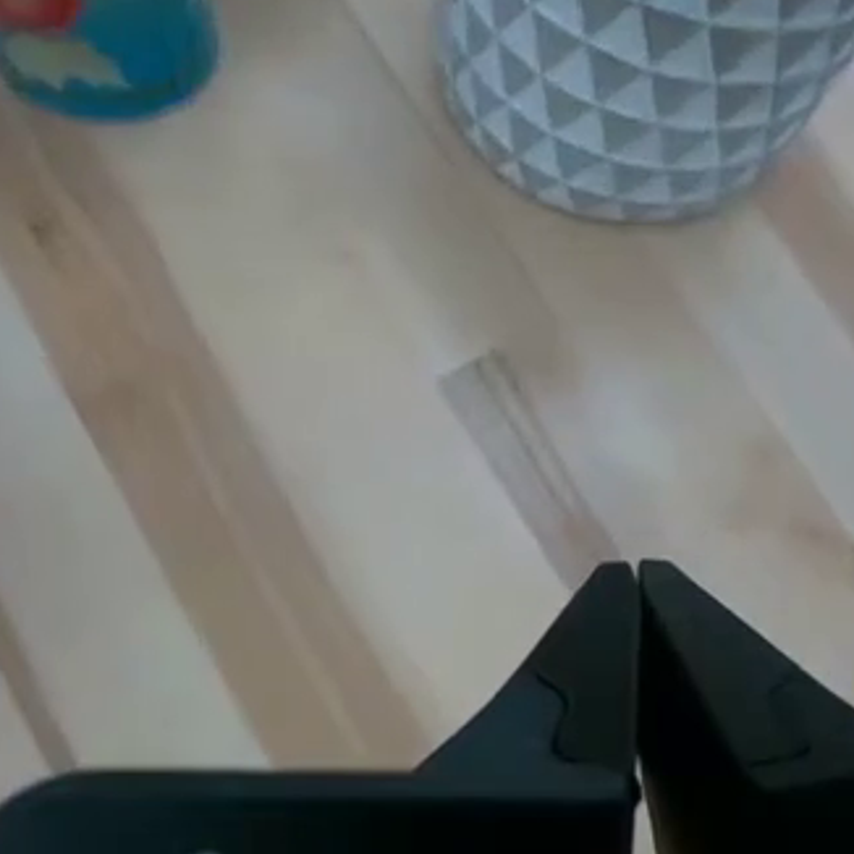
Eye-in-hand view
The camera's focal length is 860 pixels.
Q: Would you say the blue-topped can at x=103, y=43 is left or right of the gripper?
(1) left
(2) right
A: 1
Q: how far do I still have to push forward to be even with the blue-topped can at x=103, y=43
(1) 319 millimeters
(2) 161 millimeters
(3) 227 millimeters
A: 2
